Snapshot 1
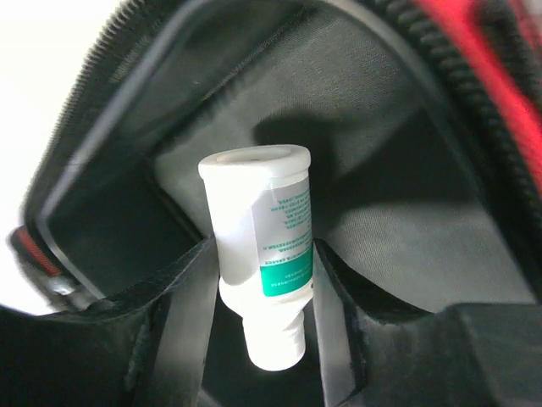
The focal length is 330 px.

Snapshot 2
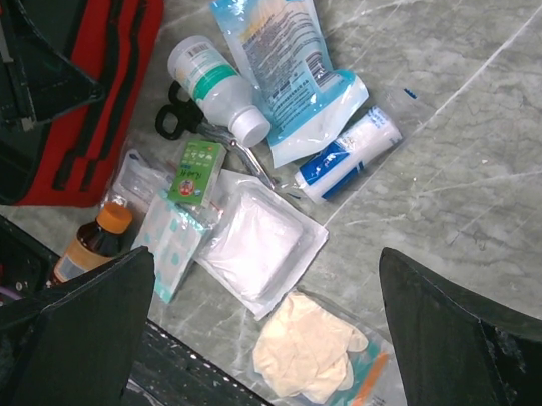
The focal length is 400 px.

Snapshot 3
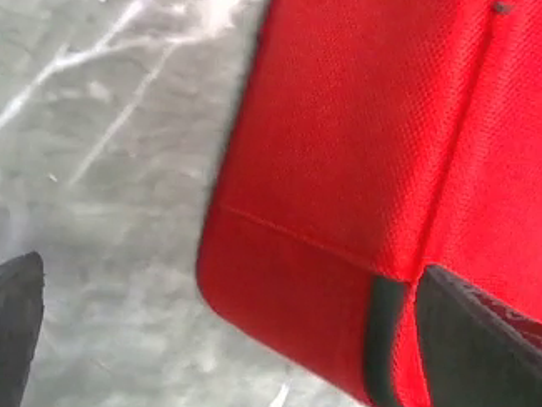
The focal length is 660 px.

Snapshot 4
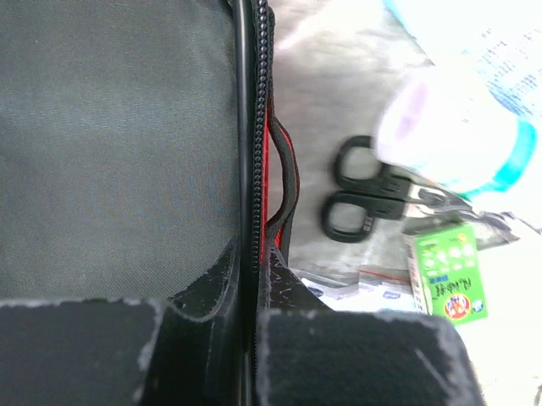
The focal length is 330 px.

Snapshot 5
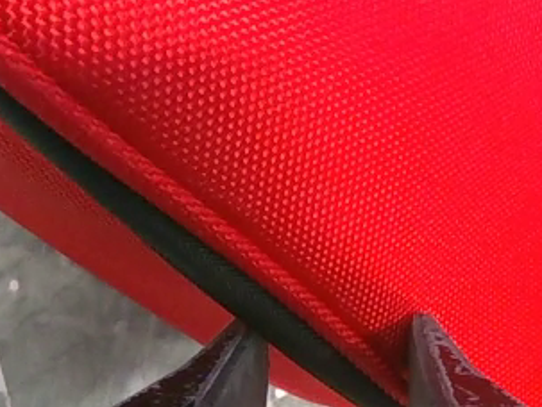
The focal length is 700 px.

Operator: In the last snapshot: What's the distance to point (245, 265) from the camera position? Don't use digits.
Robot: One hundred sixteen millimetres
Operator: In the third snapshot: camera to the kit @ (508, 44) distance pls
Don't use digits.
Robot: One hundred eighty-four millimetres
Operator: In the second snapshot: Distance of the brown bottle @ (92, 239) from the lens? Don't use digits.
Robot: Three hundred seventy-nine millimetres
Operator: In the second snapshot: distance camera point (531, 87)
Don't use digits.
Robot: Two hundred sixty-one millimetres
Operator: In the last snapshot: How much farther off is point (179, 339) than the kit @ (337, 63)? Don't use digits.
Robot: Ninety-three millimetres
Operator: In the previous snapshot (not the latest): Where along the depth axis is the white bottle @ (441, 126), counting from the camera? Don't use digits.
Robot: One hundred thirty-two millimetres
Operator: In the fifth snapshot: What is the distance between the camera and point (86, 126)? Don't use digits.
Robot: One hundred one millimetres
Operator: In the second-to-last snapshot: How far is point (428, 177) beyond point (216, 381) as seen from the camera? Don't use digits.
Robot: Ninety-six millimetres
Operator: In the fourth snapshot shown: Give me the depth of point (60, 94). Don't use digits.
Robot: One hundred sixty-two millimetres
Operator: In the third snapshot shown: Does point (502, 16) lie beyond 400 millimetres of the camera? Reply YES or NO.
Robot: NO
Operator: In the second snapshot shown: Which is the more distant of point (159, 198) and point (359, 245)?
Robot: Point (159, 198)
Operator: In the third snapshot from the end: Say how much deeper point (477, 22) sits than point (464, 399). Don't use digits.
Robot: Sixty-seven millimetres
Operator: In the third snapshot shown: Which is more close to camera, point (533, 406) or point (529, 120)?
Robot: Point (533, 406)
